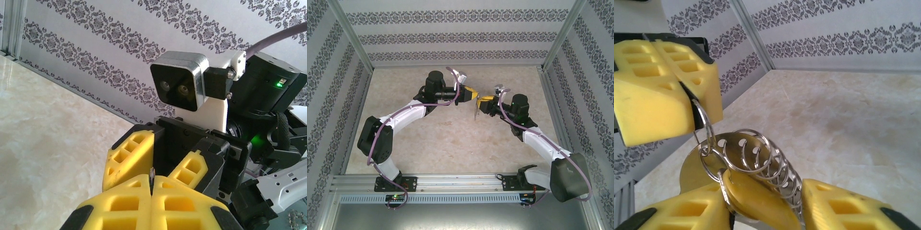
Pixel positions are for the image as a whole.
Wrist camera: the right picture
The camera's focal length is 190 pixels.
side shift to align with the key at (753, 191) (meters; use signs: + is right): -0.007
